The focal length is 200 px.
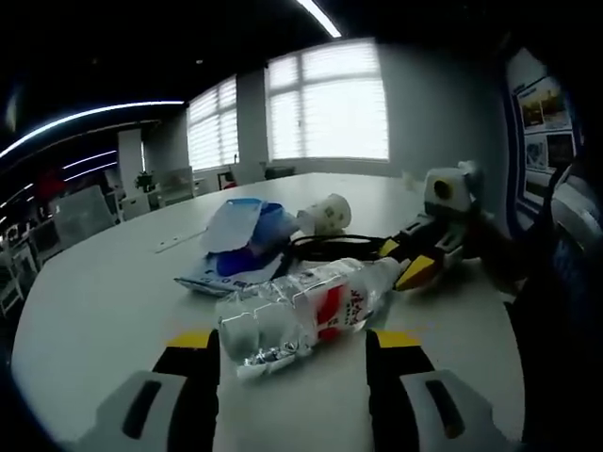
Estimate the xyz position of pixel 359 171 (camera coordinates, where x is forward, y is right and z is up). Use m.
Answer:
(2.314, 0.747, 0.841)

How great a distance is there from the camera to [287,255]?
0.268 metres

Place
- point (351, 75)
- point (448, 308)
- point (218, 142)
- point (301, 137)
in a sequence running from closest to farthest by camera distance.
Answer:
point (448, 308), point (351, 75), point (301, 137), point (218, 142)

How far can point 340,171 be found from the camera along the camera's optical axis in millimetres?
2444

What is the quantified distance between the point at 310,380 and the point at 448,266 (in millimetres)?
174

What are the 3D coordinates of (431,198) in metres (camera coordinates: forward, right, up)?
(0.218, 0.175, 0.054)

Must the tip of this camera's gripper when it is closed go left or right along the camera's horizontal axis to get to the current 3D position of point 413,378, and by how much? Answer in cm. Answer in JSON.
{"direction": "right", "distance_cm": 4.5}

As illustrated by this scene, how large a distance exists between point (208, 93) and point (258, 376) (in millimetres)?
4763

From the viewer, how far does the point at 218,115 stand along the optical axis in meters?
3.152

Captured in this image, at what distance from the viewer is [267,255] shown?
0.876 ft

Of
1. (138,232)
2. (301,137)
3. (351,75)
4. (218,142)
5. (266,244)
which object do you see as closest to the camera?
(266,244)

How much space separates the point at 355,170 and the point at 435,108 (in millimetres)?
1344

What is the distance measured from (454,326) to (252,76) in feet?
12.389

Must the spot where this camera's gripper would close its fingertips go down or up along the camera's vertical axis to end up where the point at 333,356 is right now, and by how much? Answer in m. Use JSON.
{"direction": "down", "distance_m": 0.042}

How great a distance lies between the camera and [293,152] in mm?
2732

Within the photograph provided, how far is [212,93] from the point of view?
3.039 metres

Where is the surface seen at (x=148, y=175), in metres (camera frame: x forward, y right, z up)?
(2.590, -2.613, 1.101)

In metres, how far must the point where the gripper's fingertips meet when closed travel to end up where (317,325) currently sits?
0.017

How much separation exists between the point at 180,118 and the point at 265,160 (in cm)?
307.6

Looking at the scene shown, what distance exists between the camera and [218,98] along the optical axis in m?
3.010

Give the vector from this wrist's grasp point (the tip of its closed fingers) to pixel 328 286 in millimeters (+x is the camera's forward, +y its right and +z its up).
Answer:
(12, 23, 17)

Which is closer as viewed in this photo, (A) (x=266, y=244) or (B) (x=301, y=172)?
(A) (x=266, y=244)

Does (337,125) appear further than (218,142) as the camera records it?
No

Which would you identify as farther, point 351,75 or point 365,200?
point 351,75

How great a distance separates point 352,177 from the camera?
56.80 inches

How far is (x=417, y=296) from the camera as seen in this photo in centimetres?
19.1

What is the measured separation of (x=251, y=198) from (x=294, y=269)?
132 mm
